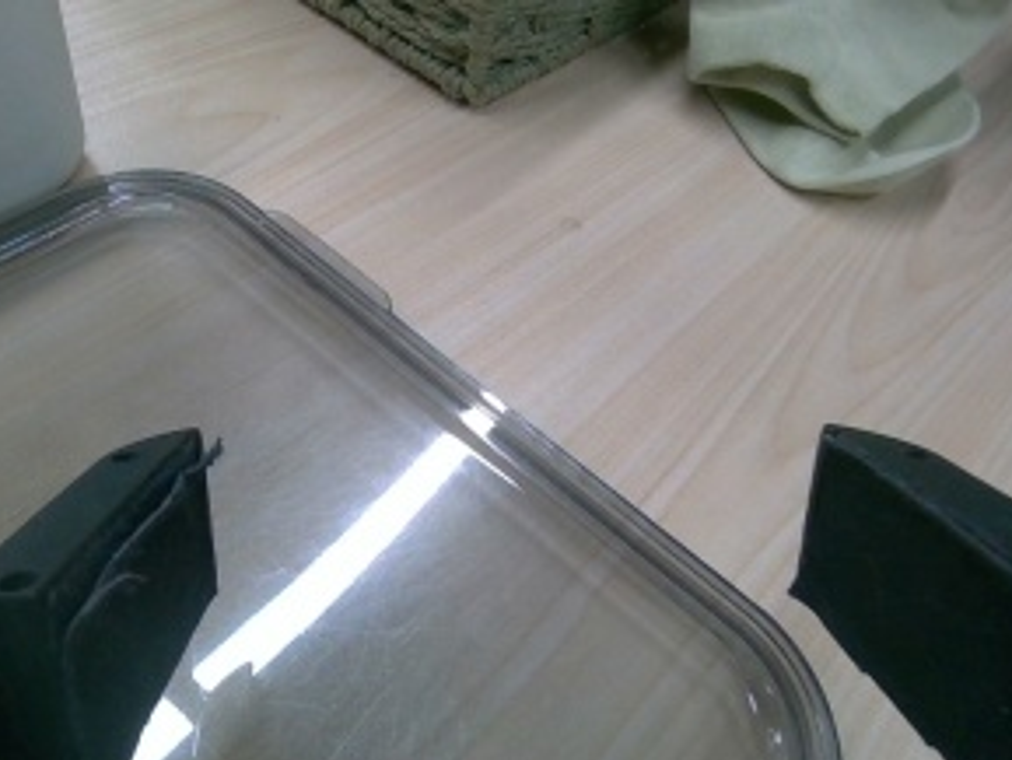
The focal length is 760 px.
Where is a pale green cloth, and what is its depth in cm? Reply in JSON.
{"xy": [828, 78], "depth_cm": 23.6}
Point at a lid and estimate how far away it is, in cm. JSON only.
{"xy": [477, 670], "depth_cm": 13.6}
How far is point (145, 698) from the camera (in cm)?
7.8
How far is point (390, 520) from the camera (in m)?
0.151
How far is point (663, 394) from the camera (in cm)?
17.9
